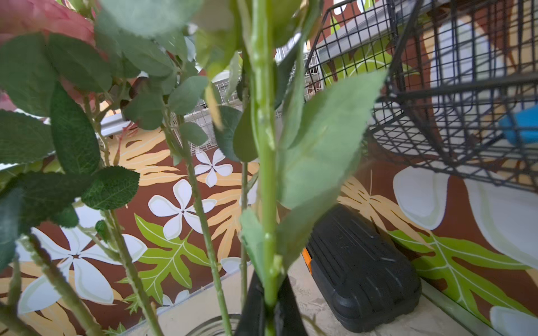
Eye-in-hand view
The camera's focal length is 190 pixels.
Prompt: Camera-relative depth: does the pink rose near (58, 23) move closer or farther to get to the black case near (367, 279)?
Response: Farther

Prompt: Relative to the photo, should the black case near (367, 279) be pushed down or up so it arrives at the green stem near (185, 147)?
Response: Up

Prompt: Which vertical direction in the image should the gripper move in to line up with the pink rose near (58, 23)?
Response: Up

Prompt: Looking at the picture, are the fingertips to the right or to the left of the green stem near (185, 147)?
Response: Right

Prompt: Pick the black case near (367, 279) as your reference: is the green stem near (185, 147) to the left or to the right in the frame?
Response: Left

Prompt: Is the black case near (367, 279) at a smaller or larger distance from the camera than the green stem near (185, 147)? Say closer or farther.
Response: Farther

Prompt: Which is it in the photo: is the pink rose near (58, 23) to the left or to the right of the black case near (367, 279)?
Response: Left

